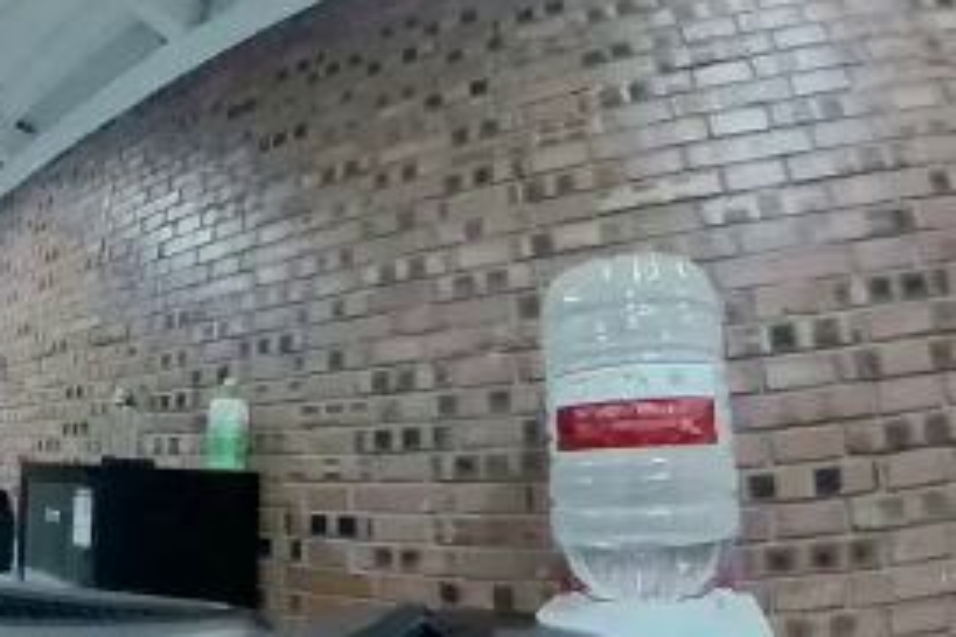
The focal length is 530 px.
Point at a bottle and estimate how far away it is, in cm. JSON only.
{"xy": [635, 425], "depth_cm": 57.6}
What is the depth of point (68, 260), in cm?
180.9
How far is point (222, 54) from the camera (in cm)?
162.7
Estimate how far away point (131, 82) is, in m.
1.881
